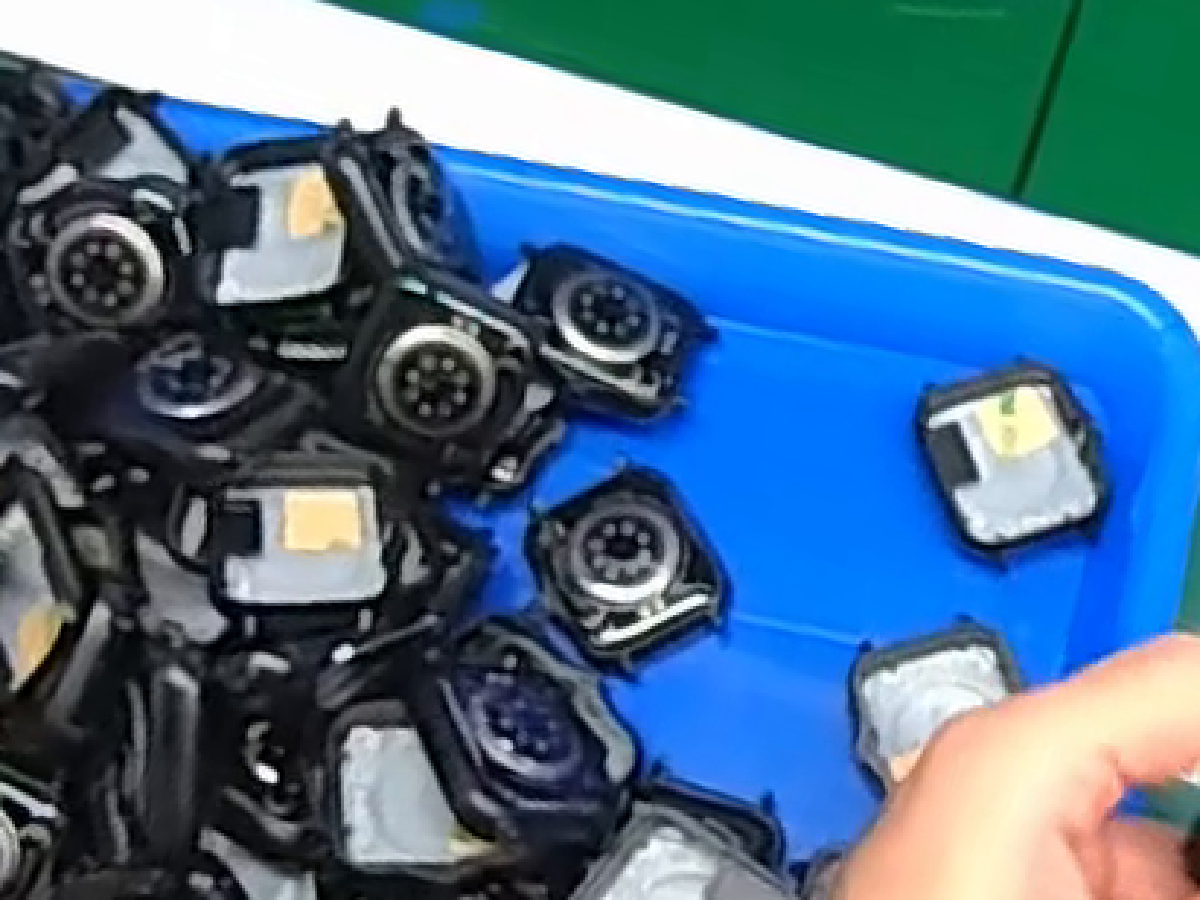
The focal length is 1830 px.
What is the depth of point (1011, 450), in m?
0.42
